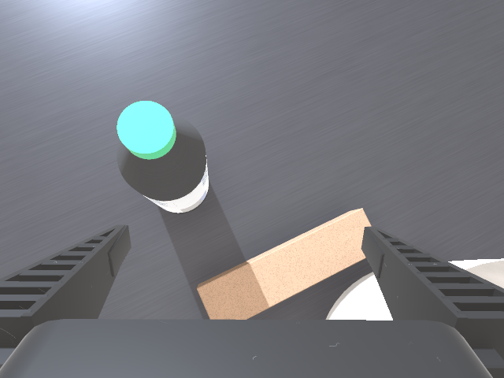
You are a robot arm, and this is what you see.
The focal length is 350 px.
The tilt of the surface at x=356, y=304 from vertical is 6°.
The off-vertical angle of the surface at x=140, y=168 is 25°.
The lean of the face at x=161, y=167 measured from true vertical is 25°.
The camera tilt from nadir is 11°.
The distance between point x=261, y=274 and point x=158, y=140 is 199 mm.
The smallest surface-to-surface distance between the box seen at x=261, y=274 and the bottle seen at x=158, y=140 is 74 mm.
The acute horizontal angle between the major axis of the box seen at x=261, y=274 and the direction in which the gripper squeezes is 25°.
